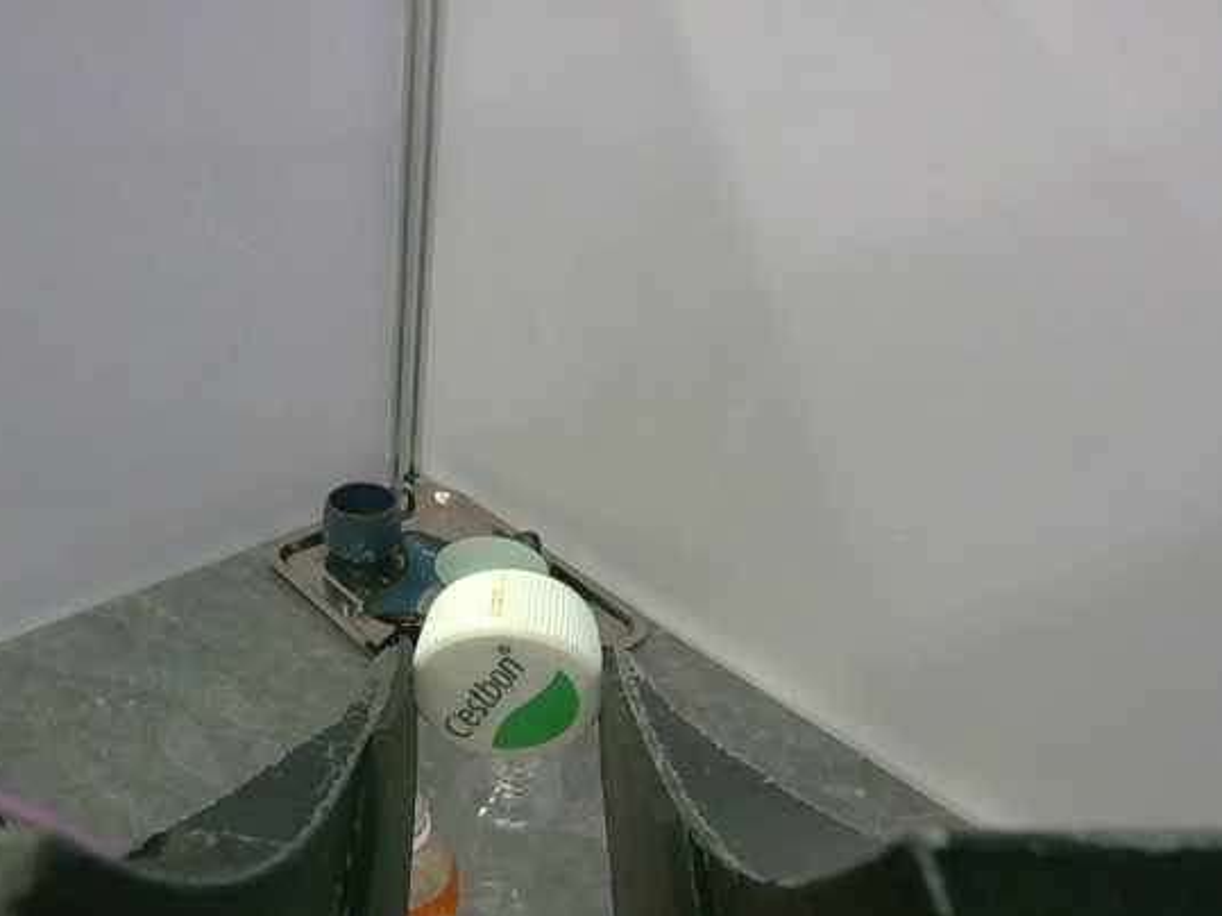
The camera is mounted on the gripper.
### If a short strip of tape had to go all the way around its width, which is it more likely to reach around, the dark blue cup or the white bottle cap @ x=506, y=663?
the white bottle cap

### Suppose you set the white bottle cap @ x=506, y=663 and the dark blue cup one over the other. Which one could fully conceal the other beneath it, the dark blue cup or the white bottle cap @ x=506, y=663?
the dark blue cup

### To move the dark blue cup toward the middle of the image, do I slide it right or left?
right

### Flicking between left and right images of a stereo camera here, which would appear to jump less: the white bottle cap @ x=506, y=663 or the dark blue cup?
the dark blue cup

